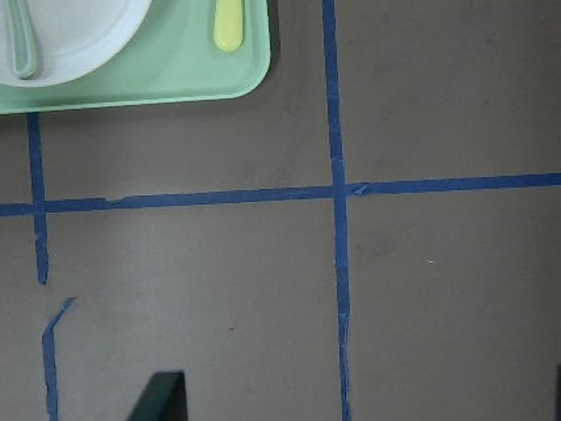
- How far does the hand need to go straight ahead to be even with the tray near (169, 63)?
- 13.2 inches
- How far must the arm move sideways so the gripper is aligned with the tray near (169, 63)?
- left: 5.4 inches
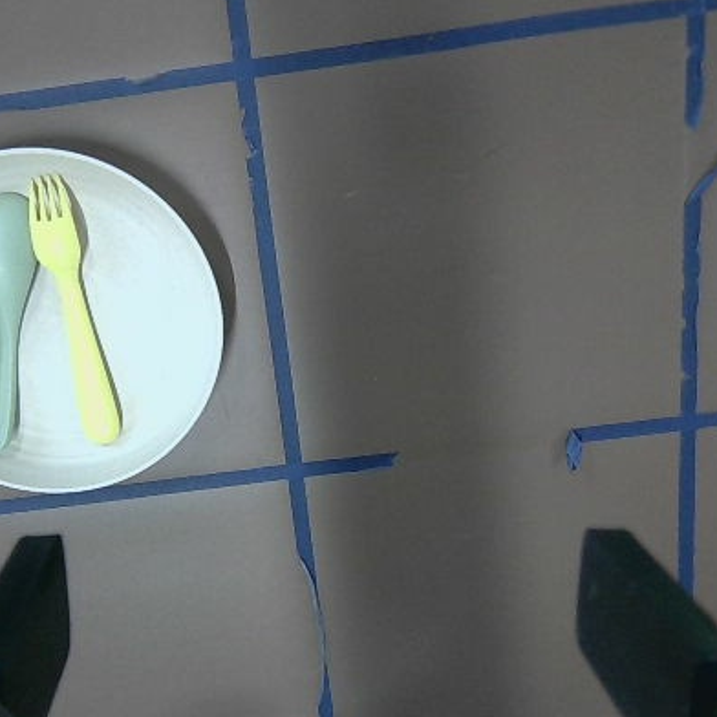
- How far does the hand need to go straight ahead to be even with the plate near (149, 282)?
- 13.2 inches
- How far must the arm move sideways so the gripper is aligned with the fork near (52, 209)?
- left: 5.2 inches
